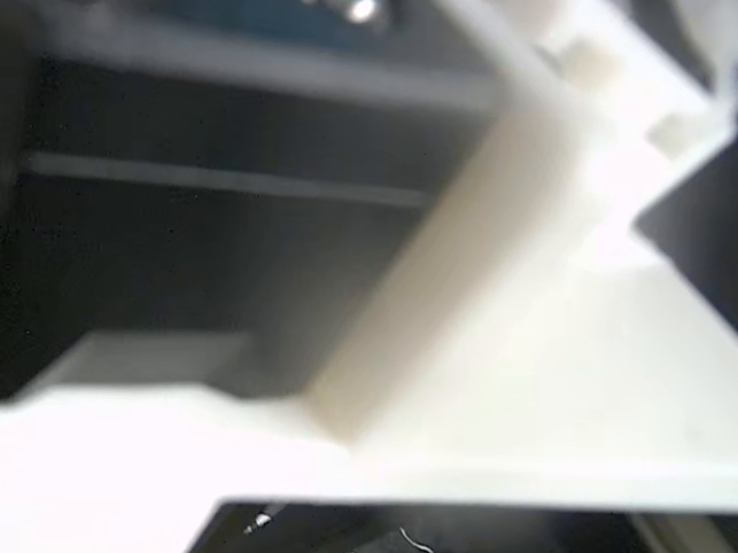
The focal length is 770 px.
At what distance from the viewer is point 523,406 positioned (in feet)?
0.23

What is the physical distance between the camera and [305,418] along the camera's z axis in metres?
0.06

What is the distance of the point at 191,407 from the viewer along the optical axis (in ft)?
0.17

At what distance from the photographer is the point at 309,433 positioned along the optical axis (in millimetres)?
57

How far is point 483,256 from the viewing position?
0.05 metres
